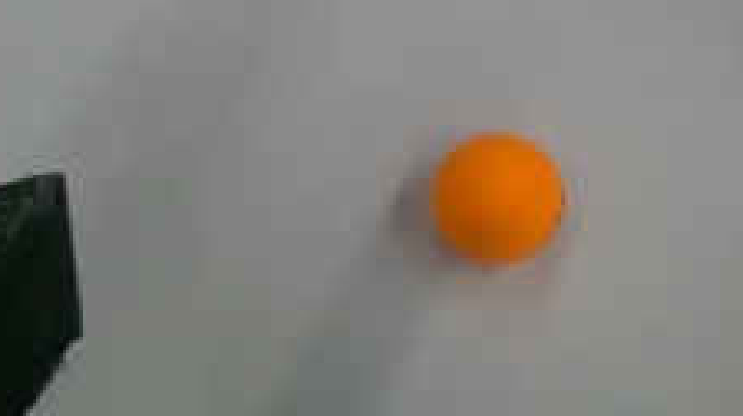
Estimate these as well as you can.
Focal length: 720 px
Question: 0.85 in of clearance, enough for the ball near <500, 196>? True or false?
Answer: False.

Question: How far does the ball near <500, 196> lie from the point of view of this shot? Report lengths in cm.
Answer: 21.0 cm.

